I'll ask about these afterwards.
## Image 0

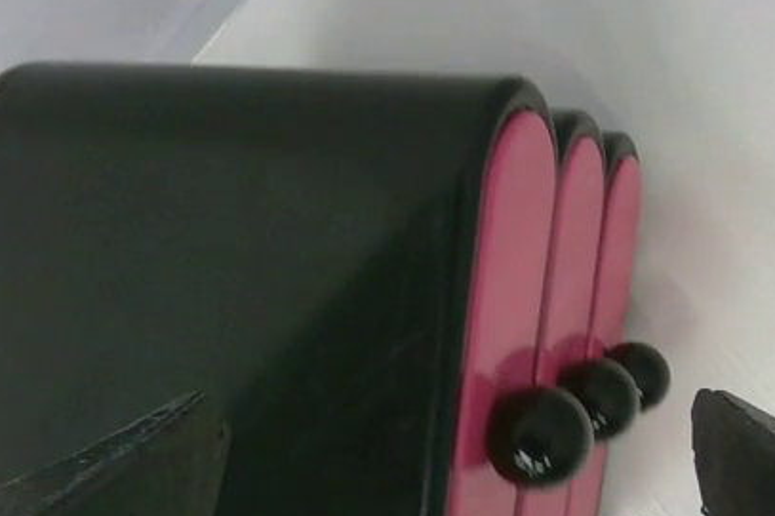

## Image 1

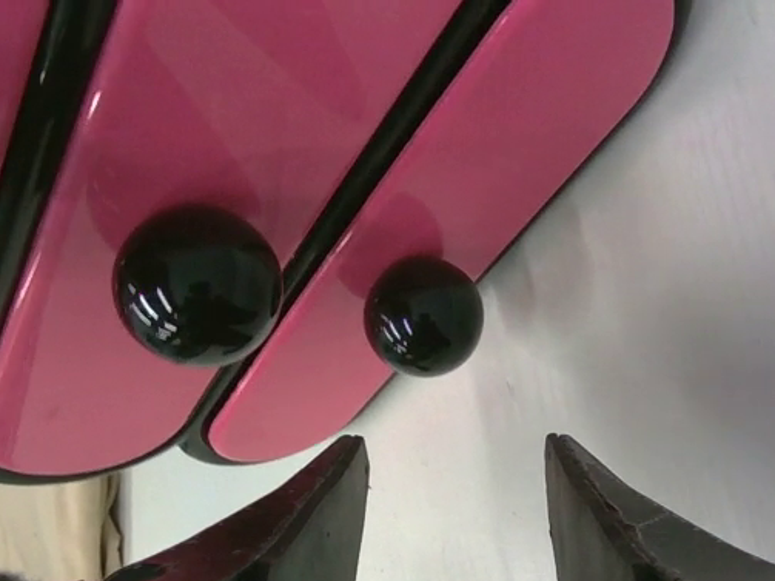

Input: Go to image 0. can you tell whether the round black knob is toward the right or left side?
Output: Right
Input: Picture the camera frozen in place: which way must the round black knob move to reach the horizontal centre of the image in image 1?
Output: Right
